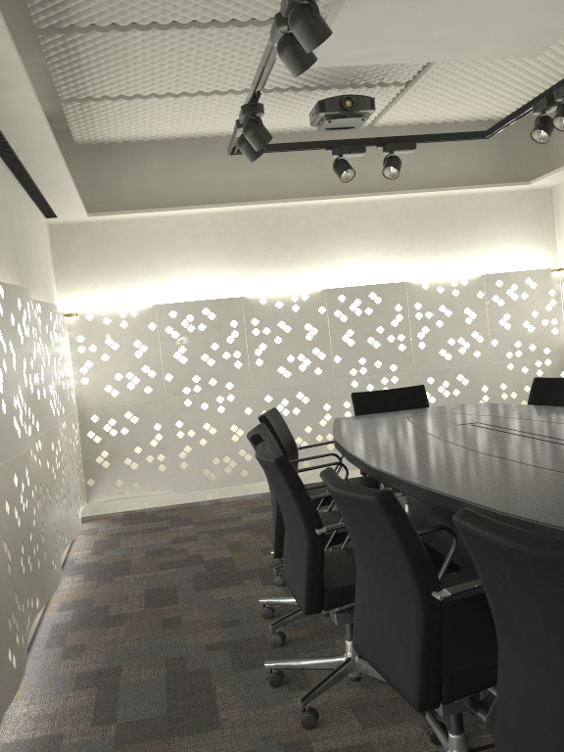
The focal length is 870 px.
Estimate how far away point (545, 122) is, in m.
4.026
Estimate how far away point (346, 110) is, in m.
4.872
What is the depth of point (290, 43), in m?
2.641
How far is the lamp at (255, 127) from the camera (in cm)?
367.2
